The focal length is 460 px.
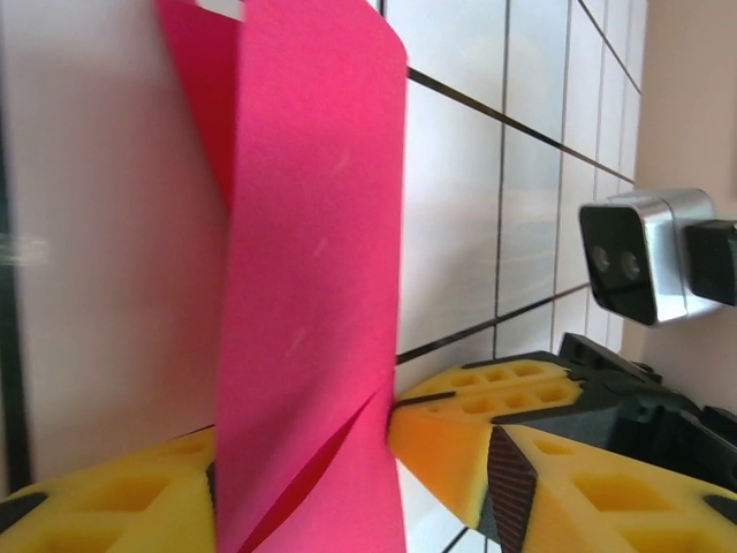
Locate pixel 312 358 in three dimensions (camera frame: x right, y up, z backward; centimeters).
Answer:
(-1.2, -1.8, -10.2)

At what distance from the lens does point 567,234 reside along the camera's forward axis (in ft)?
1.057

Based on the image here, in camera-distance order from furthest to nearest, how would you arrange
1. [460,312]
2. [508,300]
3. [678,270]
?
[508,300], [460,312], [678,270]

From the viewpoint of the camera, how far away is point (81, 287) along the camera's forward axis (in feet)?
0.267

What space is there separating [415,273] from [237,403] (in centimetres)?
10.1

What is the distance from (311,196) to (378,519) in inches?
4.46

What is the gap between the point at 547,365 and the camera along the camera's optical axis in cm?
17.3

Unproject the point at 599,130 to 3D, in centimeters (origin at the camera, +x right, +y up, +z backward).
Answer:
(19.3, 12.3, -37.4)

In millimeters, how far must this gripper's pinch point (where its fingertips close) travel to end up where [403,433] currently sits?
63

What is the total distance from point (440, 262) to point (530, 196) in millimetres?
107

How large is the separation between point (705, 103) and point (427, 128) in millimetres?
541

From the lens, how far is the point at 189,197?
3.80 inches

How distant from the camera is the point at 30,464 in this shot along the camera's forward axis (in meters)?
0.077

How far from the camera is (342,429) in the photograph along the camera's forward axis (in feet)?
0.405

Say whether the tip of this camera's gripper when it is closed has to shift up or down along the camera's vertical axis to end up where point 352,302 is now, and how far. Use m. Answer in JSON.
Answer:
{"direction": "up", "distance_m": 0.028}

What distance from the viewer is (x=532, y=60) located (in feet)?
0.803

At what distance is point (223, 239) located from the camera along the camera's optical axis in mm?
104

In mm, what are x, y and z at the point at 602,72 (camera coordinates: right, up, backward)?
(193, 169, -369)

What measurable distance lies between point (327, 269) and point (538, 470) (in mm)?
58

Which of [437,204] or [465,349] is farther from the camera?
[465,349]

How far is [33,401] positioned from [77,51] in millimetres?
61

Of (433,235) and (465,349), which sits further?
(465,349)

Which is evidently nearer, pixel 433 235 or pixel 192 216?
pixel 192 216

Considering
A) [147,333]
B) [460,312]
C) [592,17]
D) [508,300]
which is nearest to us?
[147,333]

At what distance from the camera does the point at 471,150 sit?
0.196 metres

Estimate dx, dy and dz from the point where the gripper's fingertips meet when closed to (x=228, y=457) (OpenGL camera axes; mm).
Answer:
(-25, 3, 16)

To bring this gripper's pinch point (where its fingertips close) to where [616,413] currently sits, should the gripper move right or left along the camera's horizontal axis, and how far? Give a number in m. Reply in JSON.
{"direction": "right", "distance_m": 0.074}
